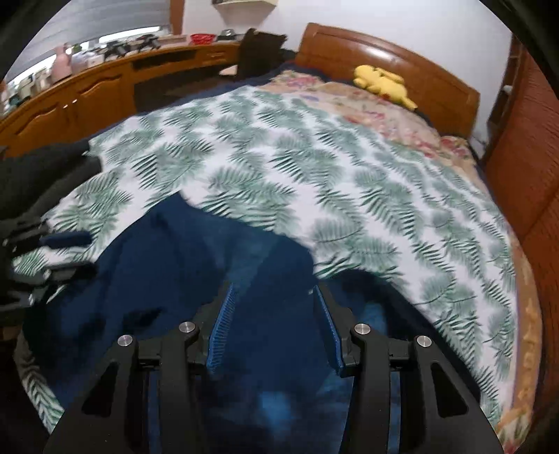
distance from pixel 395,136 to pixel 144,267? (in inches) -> About 39 inches, straight-line.
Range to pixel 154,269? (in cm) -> The depth is 23 centimetres.
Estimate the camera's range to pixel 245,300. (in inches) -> Maybe 9 inches.
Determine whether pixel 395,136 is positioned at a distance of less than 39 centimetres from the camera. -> no
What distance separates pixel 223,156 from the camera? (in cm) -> It's roughly 42 centimetres from the lens.
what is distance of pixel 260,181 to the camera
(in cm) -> The camera is 39 centimetres from pixel 260,181.
